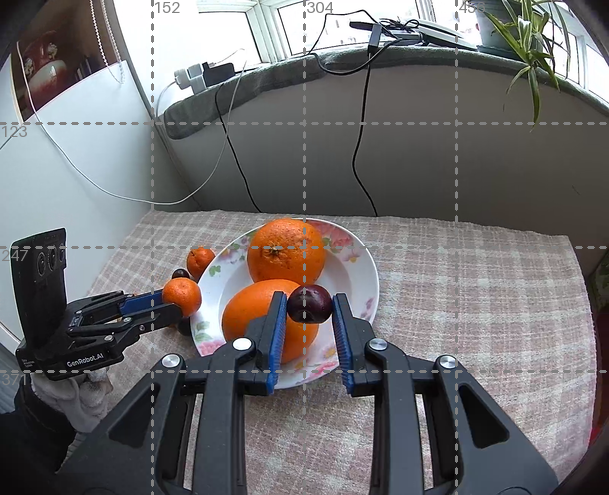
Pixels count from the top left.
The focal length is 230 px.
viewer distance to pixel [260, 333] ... 8.7 cm
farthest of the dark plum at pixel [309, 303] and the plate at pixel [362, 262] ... the plate
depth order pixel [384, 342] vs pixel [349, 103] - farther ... pixel [349, 103]
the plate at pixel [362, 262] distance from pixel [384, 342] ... 12.8 cm
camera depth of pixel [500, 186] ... 28.4 cm
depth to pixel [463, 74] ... 20.0 cm
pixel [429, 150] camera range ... 30.4 cm
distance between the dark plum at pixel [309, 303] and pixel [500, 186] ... 38.6 cm
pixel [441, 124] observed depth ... 26.8 cm
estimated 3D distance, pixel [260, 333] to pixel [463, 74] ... 36.6 cm
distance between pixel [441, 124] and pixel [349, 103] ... 14.0 cm
